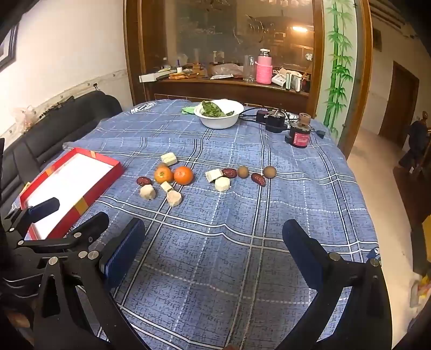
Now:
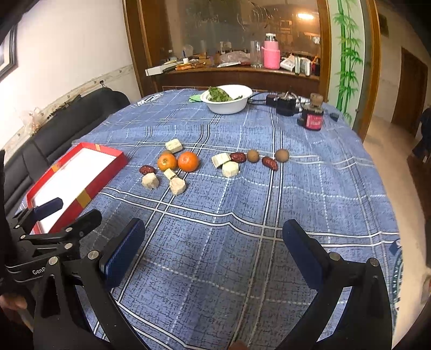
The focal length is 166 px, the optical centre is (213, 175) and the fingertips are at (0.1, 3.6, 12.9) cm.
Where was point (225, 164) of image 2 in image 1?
[218, 180]
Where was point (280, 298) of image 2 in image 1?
[268, 298]
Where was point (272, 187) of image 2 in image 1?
[260, 202]
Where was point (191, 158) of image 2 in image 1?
[187, 173]
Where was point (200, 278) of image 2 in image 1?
[198, 282]
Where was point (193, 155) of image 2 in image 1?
[188, 169]
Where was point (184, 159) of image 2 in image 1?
[180, 173]
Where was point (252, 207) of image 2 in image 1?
[242, 219]
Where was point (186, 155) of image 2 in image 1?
[182, 169]
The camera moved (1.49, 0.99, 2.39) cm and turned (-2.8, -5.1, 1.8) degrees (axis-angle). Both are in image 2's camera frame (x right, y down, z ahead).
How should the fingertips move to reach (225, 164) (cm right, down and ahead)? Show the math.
Same point in image 1: (218, 180)
Lens distortion: small
With the camera's turn undone = (218, 180) rotated by (2.8, 5.1, -1.8) degrees = (233, 171)
Parallax in x = 233 - 225 = 8 px, too small to triangulate
Depth by eye ≈ 26.1 cm
Right of the camera = (x - centre x) × depth / focal length = (225 - 213) × 26.1 / 166 = 1.9 cm
Down from the camera = (y - centre y) × depth / focal length = (164 - 175) × 26.1 / 166 = -1.7 cm
Offset = (right, down, depth) - fingertips = (1.9, -1.7, 26.1) - (0.1, 3.6, 12.9) = (1.8, -5.3, 13.2) cm
Would the fingertips close on that exact spot? no
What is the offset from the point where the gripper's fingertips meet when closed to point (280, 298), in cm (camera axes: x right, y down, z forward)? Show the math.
Same point in image 1: (268, 298)
Lens distortion: too large to triangulate
Depth by eye ≈ 12.4 cm
Right of the camera ≈ 6.8 cm
Down from the camera ≈ 12.4 cm
Offset = (right, down, depth) - fingertips = (6.8, 12.4, 12.4) - (0.1, 3.6, 12.9) = (6.7, 8.8, -0.5) cm
Would the fingertips close on that exact spot? no
